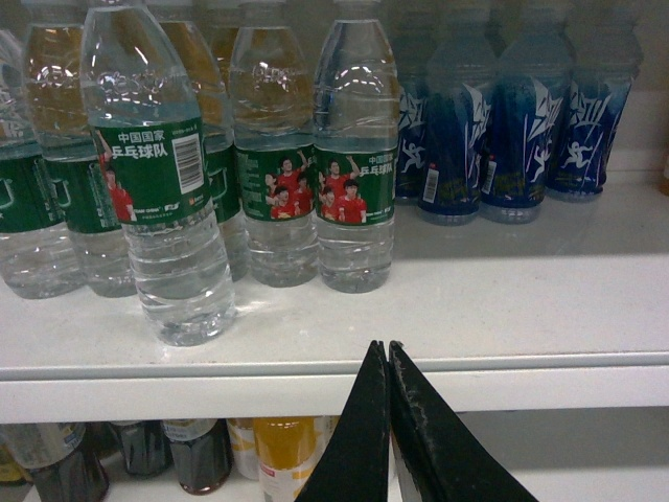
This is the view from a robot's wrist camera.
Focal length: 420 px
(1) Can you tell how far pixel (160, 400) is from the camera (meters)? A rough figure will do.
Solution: approx. 0.27m
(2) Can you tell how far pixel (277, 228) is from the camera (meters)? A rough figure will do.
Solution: approx. 0.32m
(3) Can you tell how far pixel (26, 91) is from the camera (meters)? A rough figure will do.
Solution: approx. 0.27m
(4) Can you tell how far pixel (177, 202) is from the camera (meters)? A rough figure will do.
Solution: approx. 0.24m
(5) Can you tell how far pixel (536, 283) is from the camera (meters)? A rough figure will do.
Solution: approx. 0.35m
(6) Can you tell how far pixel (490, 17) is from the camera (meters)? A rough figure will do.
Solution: approx. 0.41m
